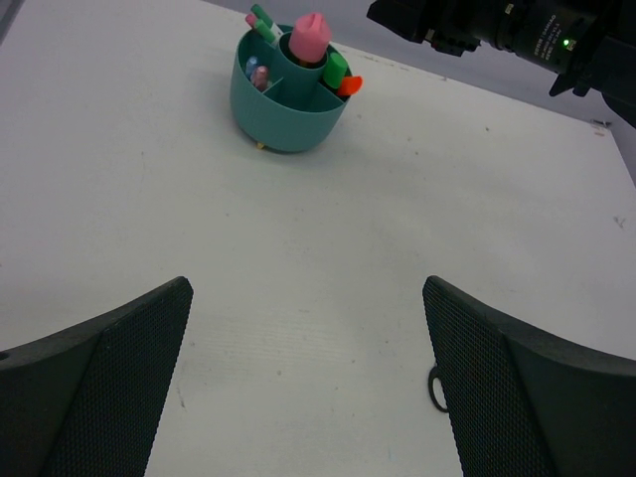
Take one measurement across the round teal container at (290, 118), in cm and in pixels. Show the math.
Real size ~ 14.3 cm
Edges: (235, 53), (330, 130)
Size in pixels = sqrt((330 - 235)**2 + (130 - 53)**2) = 122 px
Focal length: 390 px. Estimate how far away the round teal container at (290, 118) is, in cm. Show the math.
Depth = focal length * real size / size in pixels = 390 * 14.3 / 122 = 45.7 cm
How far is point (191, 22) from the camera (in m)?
0.574
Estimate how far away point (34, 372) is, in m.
0.072
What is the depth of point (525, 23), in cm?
30.0
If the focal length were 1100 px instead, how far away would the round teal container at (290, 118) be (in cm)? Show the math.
Depth = focal length * real size / size in pixels = 1100 * 14.3 / 122 = 128.9 cm
